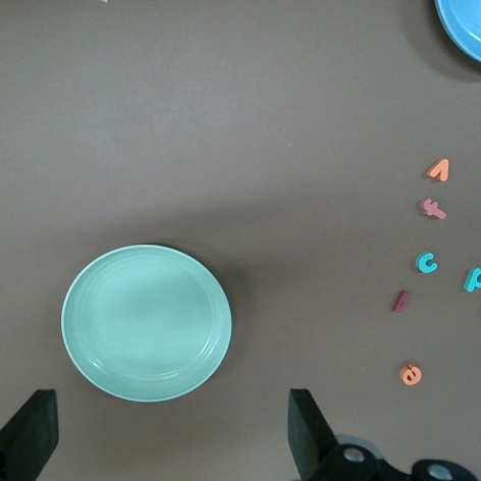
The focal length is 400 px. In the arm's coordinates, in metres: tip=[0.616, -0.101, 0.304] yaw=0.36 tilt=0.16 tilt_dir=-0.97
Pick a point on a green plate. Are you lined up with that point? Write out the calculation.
Green plate: pixel (146, 322)
Spot straight below the gripper: (179, 238)
Gap right in the picture ≈ -0.044 m
Gap up in the picture ≈ -0.102 m
Picture right, in the arm's axes = (cos(yaw), sin(yaw)) = (cos(0.36), sin(0.36)) = (0.936, 0.352)
Picture up, in the arm's axes = (-sin(yaw), cos(yaw)) = (-0.352, 0.936)
Move = gap right × picture right + gap up × picture up = -0.044 × (0.936, 0.352) + (-0.102) × (-0.352, 0.936) = (-0.005, -0.111) m
New position = tip + move = (0.616, -0.101) + (-0.005, -0.111) = (0.611, -0.212) m
Length of the move = √((-0.005)² + (-0.111)²) = 0.111 m
Lined up (within 0.02 m)? 0.111 ≥ 0.02, so no
